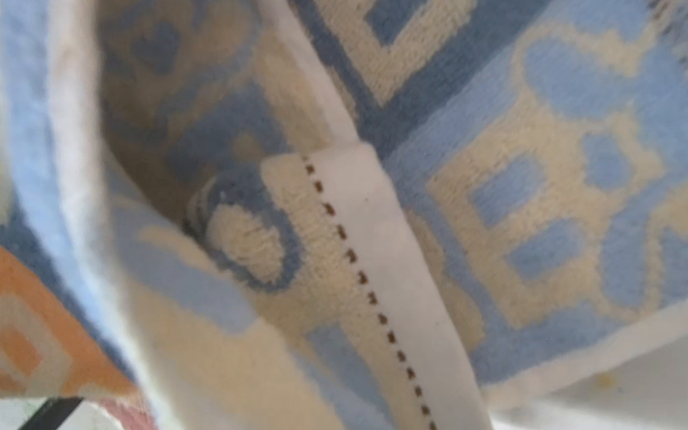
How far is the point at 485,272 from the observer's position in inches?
3.86

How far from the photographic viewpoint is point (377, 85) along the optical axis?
107mm

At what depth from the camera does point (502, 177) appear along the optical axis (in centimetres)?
9.3

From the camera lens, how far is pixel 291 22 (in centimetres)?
11.3

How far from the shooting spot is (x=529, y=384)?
96 mm

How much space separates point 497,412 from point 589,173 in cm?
6.2

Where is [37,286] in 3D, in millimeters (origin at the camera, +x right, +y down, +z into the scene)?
(-96, 22, 145)

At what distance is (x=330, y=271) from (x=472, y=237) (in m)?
0.04

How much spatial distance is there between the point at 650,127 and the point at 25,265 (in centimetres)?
17.6

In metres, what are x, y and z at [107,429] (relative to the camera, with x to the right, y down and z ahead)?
(-0.117, 0.102, 0.213)

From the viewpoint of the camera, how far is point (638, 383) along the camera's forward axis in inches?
3.22

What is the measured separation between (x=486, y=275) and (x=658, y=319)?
0.125 ft

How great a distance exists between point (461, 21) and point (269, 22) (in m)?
0.05

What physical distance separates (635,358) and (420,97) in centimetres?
7.5

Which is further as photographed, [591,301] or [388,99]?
[388,99]

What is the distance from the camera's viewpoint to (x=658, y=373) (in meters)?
0.08

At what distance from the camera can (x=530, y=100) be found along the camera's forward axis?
0.09 m

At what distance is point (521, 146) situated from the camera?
0.294 feet

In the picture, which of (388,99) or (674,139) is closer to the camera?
(674,139)

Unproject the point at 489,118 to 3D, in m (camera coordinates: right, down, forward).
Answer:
(0.033, -0.020, 0.093)
